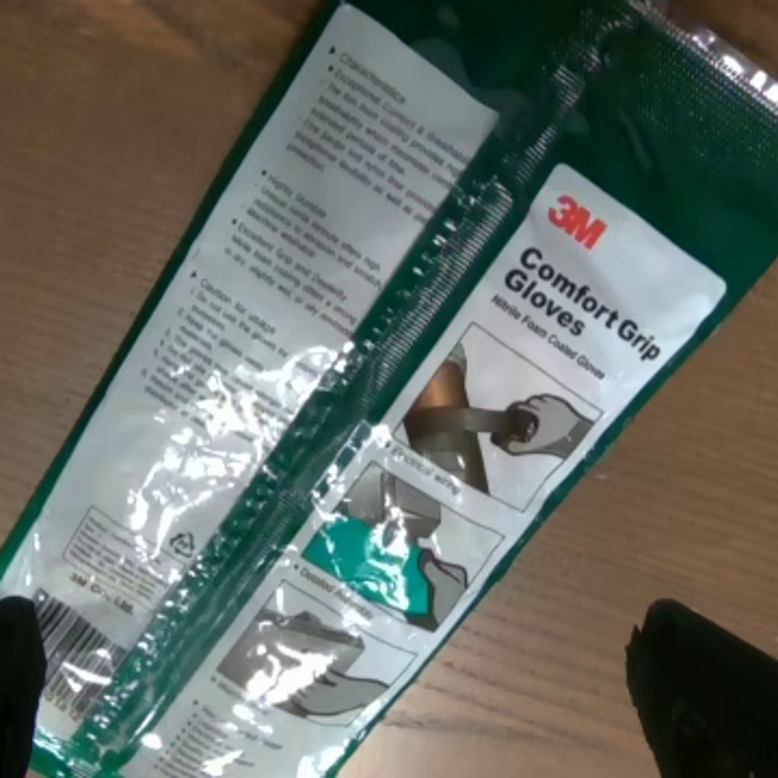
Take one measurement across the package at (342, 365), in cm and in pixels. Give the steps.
Physical span ≈ 13.0 cm
Edge pixels: (189, 233), (532, 530)
Span in the image = √((532 - 189)² + (530 - 233)²) = 454 px
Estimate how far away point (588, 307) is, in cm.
18.6
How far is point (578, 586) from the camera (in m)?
0.23
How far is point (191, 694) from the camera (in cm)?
22.2
